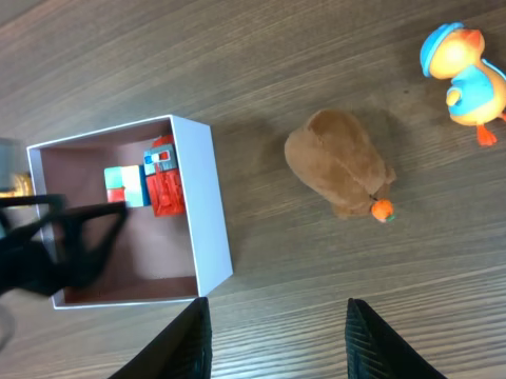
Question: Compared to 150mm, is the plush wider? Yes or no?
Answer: No

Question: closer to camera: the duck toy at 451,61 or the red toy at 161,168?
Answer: The duck toy

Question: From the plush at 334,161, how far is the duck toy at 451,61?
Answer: Approx. 149mm

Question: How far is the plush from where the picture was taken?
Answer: Approx. 313mm

